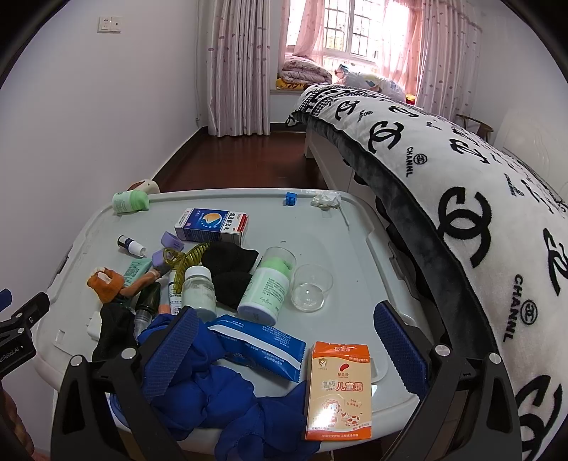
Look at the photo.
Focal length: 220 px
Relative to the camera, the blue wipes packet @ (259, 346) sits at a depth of 19.8 cm.
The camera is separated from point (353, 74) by 157.2 cm.
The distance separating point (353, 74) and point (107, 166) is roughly 216.4 cm.
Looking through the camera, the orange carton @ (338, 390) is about 17.2 cm away.
